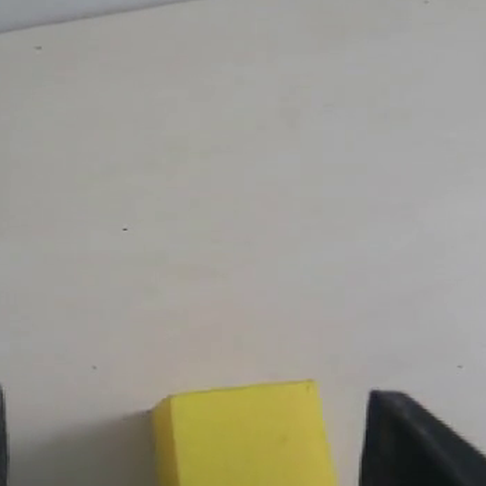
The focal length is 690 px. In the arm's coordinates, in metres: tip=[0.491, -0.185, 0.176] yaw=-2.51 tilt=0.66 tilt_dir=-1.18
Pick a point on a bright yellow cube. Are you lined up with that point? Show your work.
Bright yellow cube: at (246, 468)
Going straight down, the gripper lands at: (107, 445)
Offset right in the picture ~ 0.048 m
Offset up in the picture ~ -0.009 m
Picture right, in the arm's axes = (cos(yaw), sin(yaw)) = (cos(-2.51), sin(-2.51)) = (-0.807, -0.590)
Picture up, in the arm's axes = (-sin(yaw), cos(yaw)) = (0.590, -0.807)
Move = offset right * picture right + offset up * picture up = 0.048 * (-0.807, -0.590) + (-0.009) * (0.590, -0.807) = (-0.044, -0.021) m
Target = tip + move = (0.491, -0.185) + (-0.044, -0.021) = (0.447, -0.206) m
Distance to move = sqrt((-0.044)**2 + (-0.021)**2) = 0.049 m
Lined up (within 0.02 m)? 0.049 >= 0.02, so no
